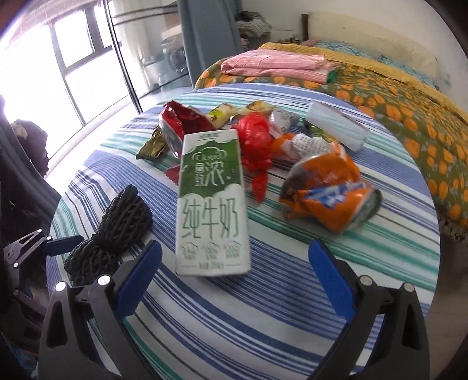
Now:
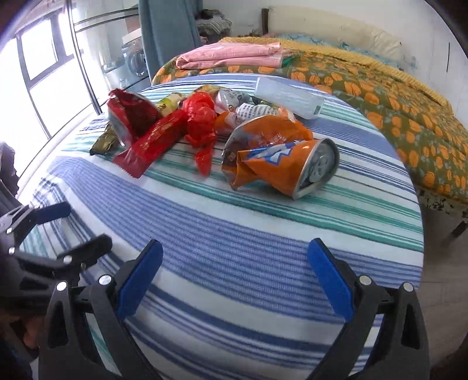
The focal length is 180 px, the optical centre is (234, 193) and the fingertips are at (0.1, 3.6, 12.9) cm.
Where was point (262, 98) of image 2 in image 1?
[312, 122]
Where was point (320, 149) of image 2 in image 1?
[369, 198]
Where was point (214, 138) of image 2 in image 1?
[270, 164]
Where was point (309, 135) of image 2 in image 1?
[356, 172]
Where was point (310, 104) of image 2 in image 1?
[358, 135]
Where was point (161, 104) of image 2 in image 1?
[212, 115]
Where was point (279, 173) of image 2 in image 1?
[331, 215]
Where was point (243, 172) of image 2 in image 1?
[299, 208]
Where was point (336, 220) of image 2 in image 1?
[368, 256]
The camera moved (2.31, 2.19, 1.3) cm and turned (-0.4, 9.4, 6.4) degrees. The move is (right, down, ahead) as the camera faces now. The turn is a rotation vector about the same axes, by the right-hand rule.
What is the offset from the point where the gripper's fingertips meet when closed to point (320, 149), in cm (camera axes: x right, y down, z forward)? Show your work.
In image 1: (369, 198)
Lens distortion: too large to triangulate
Estimated depth ≈ 11.1 cm
Right of the camera ≈ 5.9 cm
Down from the camera ≈ -3.0 cm
Offset = (right, down, depth) - fingertips = (5.9, -3.0, 11.1) - (0.1, 3.6, 12.9) = (5.8, -6.6, -1.8) cm
Between the fingers? no
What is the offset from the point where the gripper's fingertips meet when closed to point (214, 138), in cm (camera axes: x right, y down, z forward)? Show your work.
In image 1: (270, 164)
Lens distortion: small
Corrected for the turn = (270, 164) rotated by (0.4, -9.4, -6.4) degrees = (237, 161)
Shift in x = 237 - 214 = 23 px
Pixels from centre = 237 - 234 = 3 px
Depth = (focal length · move right - pixels from centre · move ahead) / shift = (180 · 2.31 - 3 · 1.3) / 23 = (415.8 - 3.9) / 23 = 411.9 / 23 = 17.9 cm
Right of the camera ≈ -2.0 cm
Down from the camera ≈ -5.7 cm
Offset = (right, down, depth) - fingertips = (-2.0, -5.7, 17.9) - (0.1, 3.6, 12.9) = (-2.1, -9.3, 5.0) cm
Between the fingers? no
